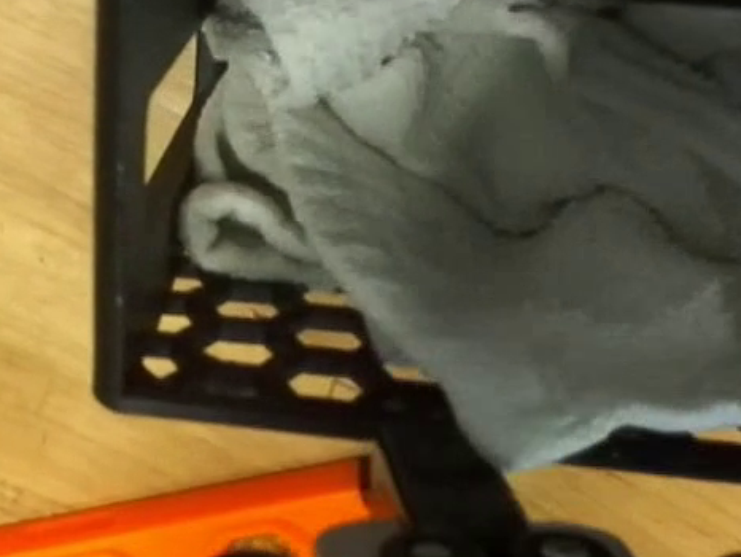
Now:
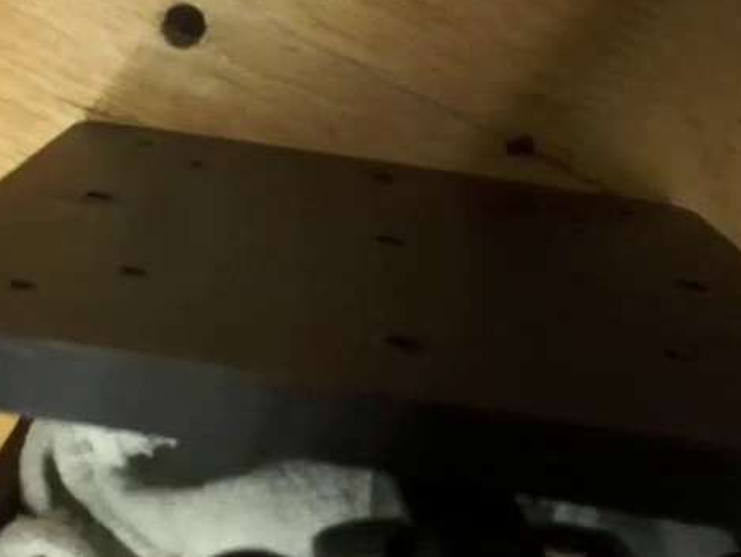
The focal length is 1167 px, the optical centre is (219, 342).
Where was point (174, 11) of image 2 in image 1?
out of view
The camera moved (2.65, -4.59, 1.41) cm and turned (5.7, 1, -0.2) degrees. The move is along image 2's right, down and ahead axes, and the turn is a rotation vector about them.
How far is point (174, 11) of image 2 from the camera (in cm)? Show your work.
Same point in image 1: out of view, so can't triangulate
Depth ≈ 25.3 cm
